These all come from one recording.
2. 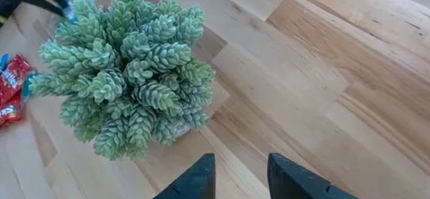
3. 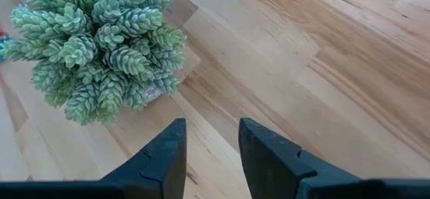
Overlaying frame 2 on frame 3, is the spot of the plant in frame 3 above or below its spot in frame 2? above
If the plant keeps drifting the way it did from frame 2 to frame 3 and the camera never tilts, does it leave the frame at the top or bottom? top
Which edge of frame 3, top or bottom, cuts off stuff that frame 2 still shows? top
